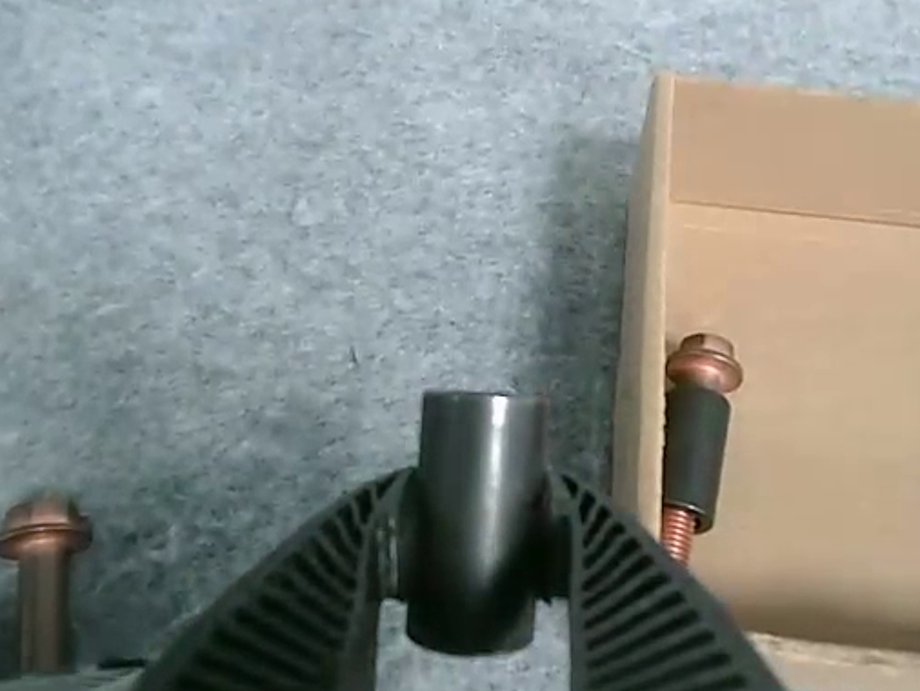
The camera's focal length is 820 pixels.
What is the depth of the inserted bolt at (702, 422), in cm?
21.1
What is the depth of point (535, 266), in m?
0.249
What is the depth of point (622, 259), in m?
0.252
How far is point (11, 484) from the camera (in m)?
0.203
